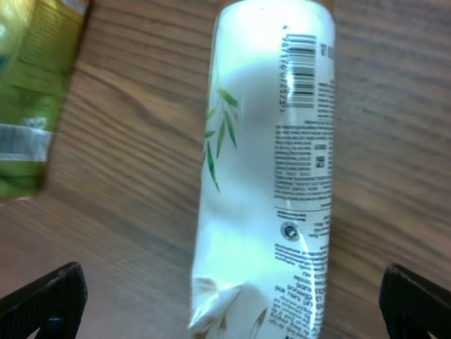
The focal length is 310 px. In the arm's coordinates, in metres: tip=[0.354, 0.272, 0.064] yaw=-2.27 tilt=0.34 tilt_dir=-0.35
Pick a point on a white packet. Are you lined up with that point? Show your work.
White packet: pixel (288, 164)
Where the gripper would land: (247, 217)
Error right in the picture: about 0.017 m
Error up in the picture: about 0.035 m
Picture right, in the arm's axes = (cos(yaw), sin(yaw)) = (cos(-2.27), sin(-2.27)) = (-0.644, -0.765)
Picture up, in the arm's axes = (-sin(yaw), cos(yaw)) = (0.765, -0.644)
Move = error right * picture right + error up * picture up = 0.017 * (-0.644, -0.765) + 0.035 * (0.765, -0.644) = (0.016, -0.036) m
New position = tip + move = (0.354, 0.272) + (0.016, -0.036) = (0.370, 0.236) m
Distance to move = sqrt(0.016^2 + (-0.036)^2) = 0.039 m
Lined up (within 0.02 m)? 0.039 >= 0.02, so no
